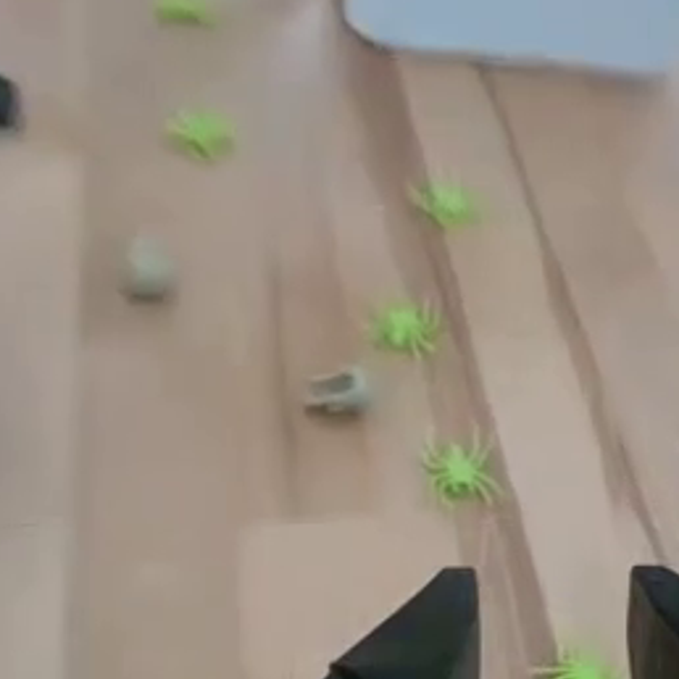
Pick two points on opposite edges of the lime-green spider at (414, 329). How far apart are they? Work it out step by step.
True span ~ 2.4 cm
Opposite edges: (375, 319), (437, 335)
Span in the image = sqrt((437 - 375)**2 + (335 - 319)**2) = 64 px
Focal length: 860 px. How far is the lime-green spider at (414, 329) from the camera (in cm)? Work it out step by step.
Depth = focal length * true span / span in the image = 860 * 2.4 / 64 = 32.2 cm
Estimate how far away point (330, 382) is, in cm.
29.0
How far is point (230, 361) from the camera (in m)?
0.297
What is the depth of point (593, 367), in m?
0.334
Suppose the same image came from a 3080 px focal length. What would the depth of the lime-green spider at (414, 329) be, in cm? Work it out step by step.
Depth = focal length * true span / span in the image = 3080 * 2.4 / 64 = 115.5 cm
